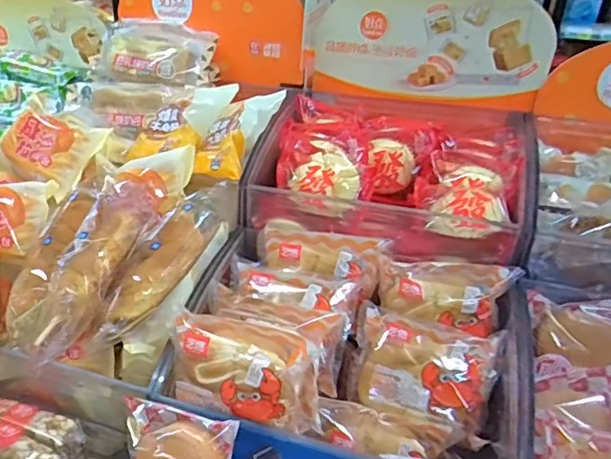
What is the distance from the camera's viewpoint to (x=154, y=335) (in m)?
0.524

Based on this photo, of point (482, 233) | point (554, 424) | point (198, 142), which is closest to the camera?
point (554, 424)

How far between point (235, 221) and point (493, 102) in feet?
1.246

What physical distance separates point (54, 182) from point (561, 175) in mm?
570

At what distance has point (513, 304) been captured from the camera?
580mm

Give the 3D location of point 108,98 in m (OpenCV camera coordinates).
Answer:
(-0.265, -0.175, 0.733)

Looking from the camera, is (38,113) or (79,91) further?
(79,91)

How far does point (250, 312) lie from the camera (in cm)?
55.7

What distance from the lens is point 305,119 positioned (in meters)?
0.799

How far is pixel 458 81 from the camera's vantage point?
78.2 cm

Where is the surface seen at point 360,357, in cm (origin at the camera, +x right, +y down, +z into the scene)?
(5.3, 12.9, 57.8)

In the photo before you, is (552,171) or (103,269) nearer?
(103,269)

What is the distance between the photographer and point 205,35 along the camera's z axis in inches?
31.26

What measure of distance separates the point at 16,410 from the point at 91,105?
1.330ft

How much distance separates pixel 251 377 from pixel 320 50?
505mm

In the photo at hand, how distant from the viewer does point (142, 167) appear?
61.4cm

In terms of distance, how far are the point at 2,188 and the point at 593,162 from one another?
64.9cm

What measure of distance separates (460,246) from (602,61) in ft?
1.456

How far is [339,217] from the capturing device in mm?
653

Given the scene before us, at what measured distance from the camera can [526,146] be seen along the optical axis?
70.7 centimetres

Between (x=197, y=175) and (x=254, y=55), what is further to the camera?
(x=254, y=55)

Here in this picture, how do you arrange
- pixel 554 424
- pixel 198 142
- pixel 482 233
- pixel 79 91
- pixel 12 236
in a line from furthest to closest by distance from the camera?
1. pixel 79 91
2. pixel 198 142
3. pixel 482 233
4. pixel 12 236
5. pixel 554 424

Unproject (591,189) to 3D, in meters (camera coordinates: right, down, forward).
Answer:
(0.306, -0.043, 0.672)
